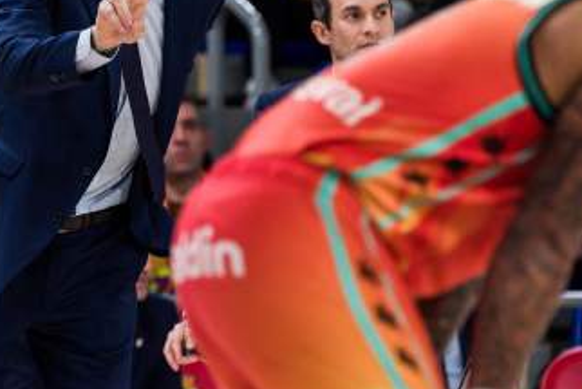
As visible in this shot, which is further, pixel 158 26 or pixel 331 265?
pixel 158 26

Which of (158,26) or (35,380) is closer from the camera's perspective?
(158,26)

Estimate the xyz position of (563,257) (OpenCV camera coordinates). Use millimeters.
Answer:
(461, 107, 7862)

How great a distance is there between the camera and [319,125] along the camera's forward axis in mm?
7976

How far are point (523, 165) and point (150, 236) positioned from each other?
3.68 m

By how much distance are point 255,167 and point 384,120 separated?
0.79 feet

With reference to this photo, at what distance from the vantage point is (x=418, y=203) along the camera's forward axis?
794 cm

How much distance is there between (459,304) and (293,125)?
0.60 m

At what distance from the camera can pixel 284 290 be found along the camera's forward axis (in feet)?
25.5

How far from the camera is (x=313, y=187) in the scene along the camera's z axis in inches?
310

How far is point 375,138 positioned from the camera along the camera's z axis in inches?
312

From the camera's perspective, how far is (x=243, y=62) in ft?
72.6

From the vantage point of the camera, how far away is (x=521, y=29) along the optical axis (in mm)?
7836

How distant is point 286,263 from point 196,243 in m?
0.29

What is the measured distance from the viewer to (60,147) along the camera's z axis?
11.2 m

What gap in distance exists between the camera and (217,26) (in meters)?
20.6

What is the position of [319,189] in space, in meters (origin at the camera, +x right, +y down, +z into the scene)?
(0.05, -0.01, 7.88)

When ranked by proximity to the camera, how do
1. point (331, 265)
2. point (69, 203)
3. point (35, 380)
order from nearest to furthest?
point (331, 265), point (69, 203), point (35, 380)

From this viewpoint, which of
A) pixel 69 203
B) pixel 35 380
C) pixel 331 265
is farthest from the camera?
pixel 35 380

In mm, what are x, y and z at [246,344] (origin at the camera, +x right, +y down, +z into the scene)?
(-75, 253, 7844)

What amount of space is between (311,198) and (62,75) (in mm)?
2604

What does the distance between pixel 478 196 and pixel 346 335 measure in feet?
1.53
